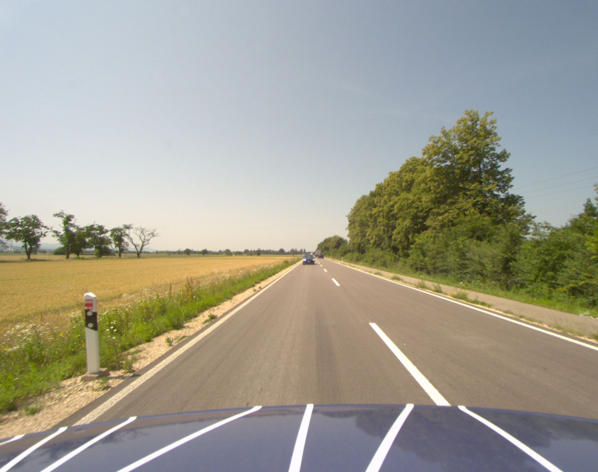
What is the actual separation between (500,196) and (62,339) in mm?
28607

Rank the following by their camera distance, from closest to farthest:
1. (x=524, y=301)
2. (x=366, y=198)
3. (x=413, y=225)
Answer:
(x=524, y=301)
(x=413, y=225)
(x=366, y=198)

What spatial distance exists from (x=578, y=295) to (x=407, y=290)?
239 inches

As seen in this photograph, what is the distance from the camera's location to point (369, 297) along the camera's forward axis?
36.1ft

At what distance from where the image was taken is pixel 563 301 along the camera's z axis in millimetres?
10257

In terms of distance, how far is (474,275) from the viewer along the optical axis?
642 inches

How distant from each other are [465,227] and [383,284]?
10346 mm

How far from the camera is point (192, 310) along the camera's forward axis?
8.81m

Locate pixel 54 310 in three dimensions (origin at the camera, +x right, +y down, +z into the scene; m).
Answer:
(-7.84, 2.42, 9.73)

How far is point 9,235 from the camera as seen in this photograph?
2613 inches

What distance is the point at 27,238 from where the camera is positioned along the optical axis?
72.6 meters

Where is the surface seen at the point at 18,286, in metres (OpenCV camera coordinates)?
(-15.53, 2.88, 16.93)

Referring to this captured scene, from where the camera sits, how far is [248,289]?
49.0ft

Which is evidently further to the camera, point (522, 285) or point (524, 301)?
point (522, 285)

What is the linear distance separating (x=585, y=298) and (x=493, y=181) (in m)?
16.5

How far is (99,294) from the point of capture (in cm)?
1360

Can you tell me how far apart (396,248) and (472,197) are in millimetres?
14825

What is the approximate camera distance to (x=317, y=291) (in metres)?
12.7

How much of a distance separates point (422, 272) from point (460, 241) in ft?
28.2

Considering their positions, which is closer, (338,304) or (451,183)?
(338,304)

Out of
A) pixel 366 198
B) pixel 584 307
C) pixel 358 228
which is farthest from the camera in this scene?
pixel 366 198

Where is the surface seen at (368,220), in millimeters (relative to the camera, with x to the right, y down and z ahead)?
(12860, -2779, 53712)

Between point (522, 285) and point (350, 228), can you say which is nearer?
point (522, 285)
